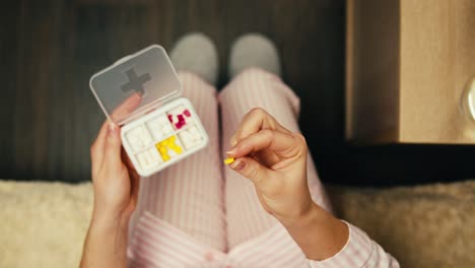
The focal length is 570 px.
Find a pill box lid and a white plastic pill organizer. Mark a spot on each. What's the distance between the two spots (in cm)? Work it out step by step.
Pill box lid: pixel (136, 84), depth ≈ 56.3 cm
White plastic pill organizer: pixel (149, 110), depth ≈ 57.9 cm
Gap across the image ≈ 2.7 cm
Depth gap = 57.9 − 56.3 = 1.6 cm
Total distance = √(gap across the image² + depth gap²) = √(2.7² + 1.6²) = 3.1 cm
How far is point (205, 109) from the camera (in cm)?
65.7
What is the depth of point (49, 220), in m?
0.672
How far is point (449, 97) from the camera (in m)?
0.554
